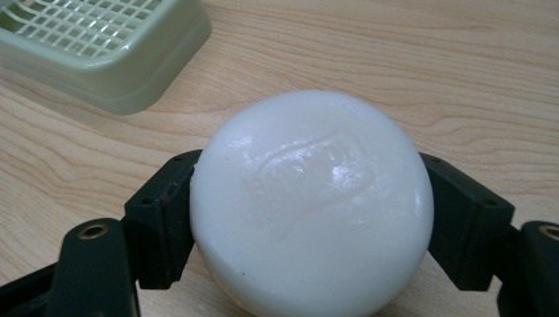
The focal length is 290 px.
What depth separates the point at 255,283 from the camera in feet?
0.21

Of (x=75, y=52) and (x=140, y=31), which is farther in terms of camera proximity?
(x=75, y=52)

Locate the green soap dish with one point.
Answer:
(99, 60)

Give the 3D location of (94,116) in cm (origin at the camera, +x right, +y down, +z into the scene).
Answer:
(-10.1, -2.3, 15.5)

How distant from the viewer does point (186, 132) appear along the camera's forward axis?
146 mm

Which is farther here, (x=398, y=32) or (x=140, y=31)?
(x=398, y=32)

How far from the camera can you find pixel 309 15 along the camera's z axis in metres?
0.18

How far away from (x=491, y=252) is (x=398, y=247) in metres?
0.02

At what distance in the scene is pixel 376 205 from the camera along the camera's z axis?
0.07m

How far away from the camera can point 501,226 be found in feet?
0.22

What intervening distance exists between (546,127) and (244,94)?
14.6 cm

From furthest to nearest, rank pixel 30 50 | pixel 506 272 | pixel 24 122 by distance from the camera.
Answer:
pixel 24 122 → pixel 30 50 → pixel 506 272

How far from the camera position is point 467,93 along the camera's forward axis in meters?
0.14

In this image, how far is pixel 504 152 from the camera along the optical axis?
0.13m

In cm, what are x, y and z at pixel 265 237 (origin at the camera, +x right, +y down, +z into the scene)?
(-0.3, 1.9, 6.8)

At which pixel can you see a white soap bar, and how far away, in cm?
(310, 198), 7.0 cm

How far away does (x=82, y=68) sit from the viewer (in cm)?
12.8

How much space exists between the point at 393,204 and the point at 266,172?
32mm

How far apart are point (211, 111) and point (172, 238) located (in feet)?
0.30
